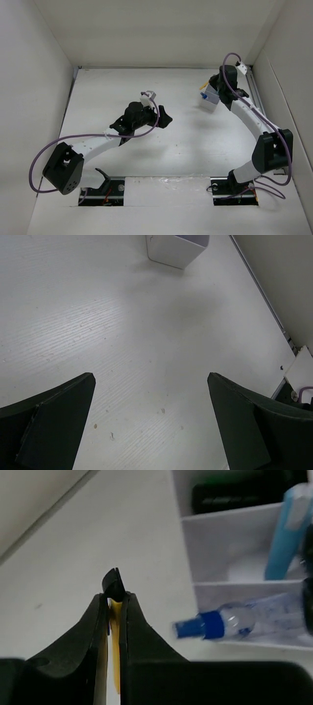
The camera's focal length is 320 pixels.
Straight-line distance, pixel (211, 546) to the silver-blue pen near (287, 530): 7 cm.
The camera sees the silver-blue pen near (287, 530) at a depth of 22 cm.
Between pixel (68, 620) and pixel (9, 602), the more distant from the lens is pixel (9, 602).
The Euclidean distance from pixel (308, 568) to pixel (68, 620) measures 36 cm.
